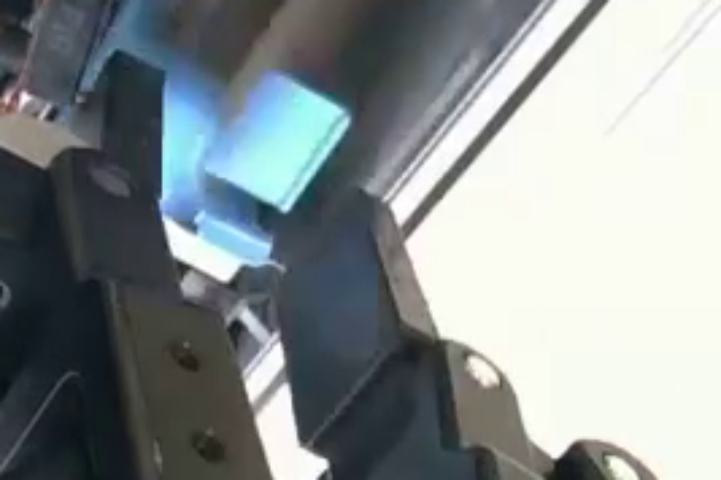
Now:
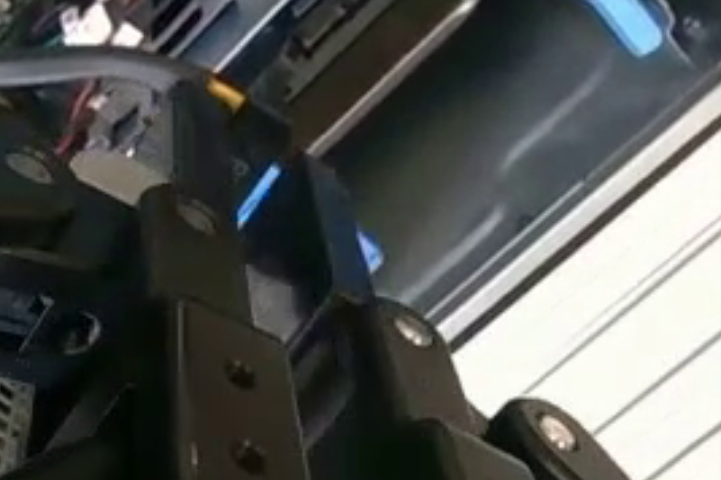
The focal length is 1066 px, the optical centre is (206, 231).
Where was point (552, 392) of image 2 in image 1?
[647, 251]
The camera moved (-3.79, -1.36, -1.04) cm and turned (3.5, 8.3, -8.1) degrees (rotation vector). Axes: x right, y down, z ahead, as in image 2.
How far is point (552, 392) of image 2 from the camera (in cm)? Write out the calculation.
Match in image 1: (647, 251)
Lens distortion: small
With the camera's turn undone = (647, 251) rotated by (-3.5, -8.3, 8.1) degrees = (466, 363)
Parallax in x = 466 - 552 = -86 px
Pixels from centre = 466 - 206 = 260 px
Depth = (focal length * move right - pixels from centre * move ahead) / parallax = (1066 * (-3.79) - 260 * (-1.04)) / (-86) = (-4040.14 - (-270.4)) / (-86) = -3769.74 / (-86) = 43.8 cm
